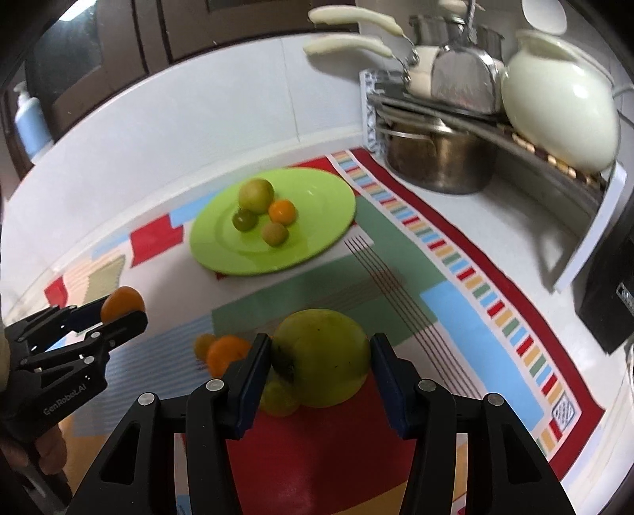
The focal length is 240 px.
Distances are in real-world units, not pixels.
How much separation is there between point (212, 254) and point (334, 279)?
0.471 ft

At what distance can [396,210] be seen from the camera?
30.0cm

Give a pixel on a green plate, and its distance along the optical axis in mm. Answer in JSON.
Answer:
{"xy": [317, 237], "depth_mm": 261}

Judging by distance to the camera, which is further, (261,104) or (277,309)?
(261,104)

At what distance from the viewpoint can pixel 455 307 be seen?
0.652 ft

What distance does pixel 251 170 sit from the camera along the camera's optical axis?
1.215 feet

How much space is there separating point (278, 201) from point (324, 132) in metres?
0.206

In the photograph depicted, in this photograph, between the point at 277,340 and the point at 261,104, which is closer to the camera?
the point at 277,340

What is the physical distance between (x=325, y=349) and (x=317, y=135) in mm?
401

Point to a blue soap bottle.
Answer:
(32,123)

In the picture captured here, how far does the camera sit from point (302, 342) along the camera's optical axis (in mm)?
98

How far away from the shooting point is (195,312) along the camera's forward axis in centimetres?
23.0

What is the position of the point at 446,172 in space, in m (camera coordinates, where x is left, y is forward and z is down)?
(-0.176, 0.289, -0.139)

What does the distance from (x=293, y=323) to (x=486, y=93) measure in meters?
0.300

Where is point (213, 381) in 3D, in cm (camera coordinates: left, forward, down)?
(3.7, 7.4, 3.8)

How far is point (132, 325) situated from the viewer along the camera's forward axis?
0.131 m

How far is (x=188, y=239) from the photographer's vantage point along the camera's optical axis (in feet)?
1.035

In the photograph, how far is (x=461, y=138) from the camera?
0.239 m

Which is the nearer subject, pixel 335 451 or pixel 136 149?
pixel 335 451

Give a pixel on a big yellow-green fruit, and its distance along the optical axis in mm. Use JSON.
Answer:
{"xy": [321, 357], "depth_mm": 94}
